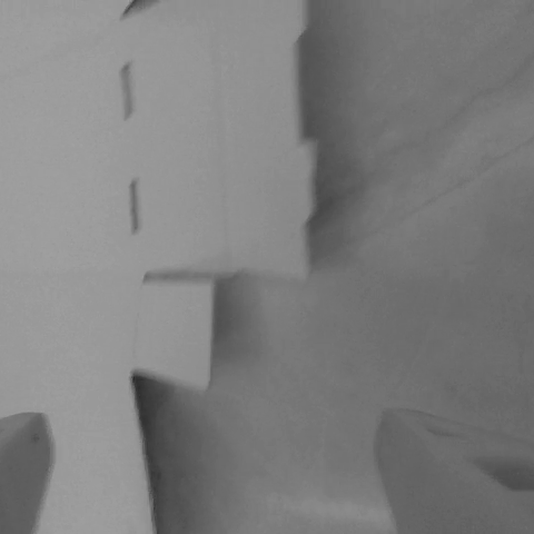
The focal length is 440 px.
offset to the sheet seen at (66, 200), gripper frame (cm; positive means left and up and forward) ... [+6.6, +1.2, +12.5]
